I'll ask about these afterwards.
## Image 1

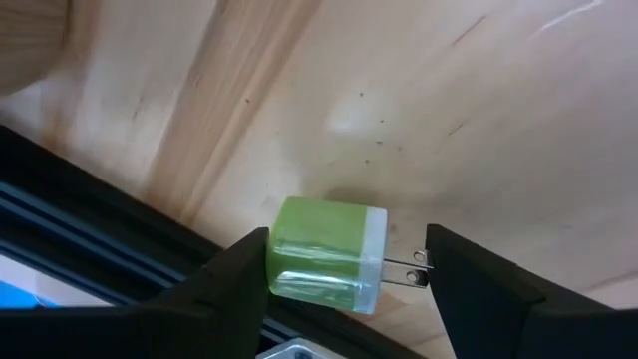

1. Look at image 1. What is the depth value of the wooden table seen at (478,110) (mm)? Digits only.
87
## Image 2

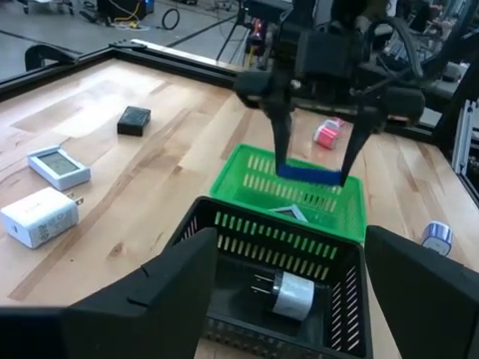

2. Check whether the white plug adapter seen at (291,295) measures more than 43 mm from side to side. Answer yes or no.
no
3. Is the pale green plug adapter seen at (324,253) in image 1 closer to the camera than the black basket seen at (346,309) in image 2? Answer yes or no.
yes
